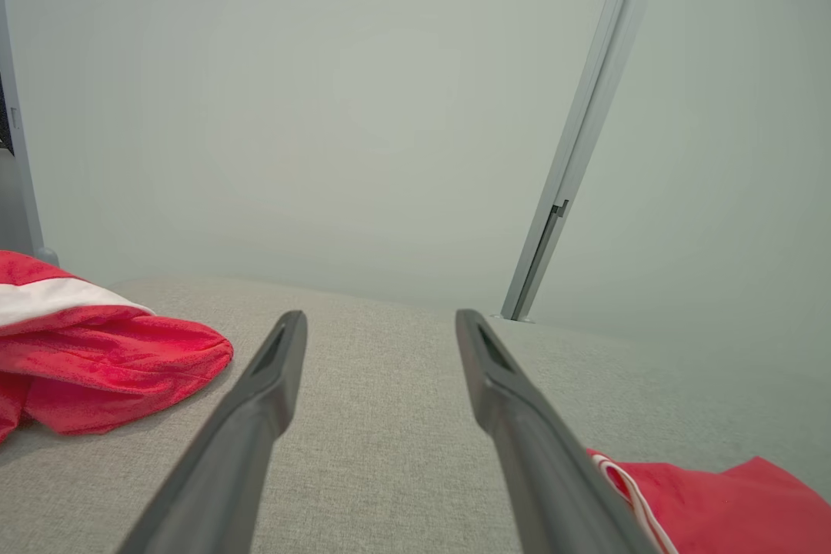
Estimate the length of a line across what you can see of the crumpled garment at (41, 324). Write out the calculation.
True span ≈ 11.6 cm
Endpoints: (24, 254), (69, 435)
Span in pixels = √((69 − 24)² + (435 − 254)²) = 187 px
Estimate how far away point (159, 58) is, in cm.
60.6
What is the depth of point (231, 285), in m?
0.485
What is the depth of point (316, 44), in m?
0.604
